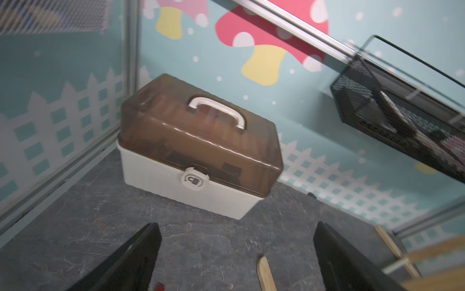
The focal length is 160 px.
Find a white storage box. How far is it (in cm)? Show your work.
Location: (201, 152)
Endpoints: (121, 117), (272, 185)
Size in pixels = √((272 - 121)² + (185 - 117)²) = 166 px
True size ≈ 29.8 cm
Depth = focal length × true size / size in pixels = 160 × 29.8 / 166 = 28.7 cm
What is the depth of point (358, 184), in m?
0.626
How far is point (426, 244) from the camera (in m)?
0.637
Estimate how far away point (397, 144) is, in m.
0.320
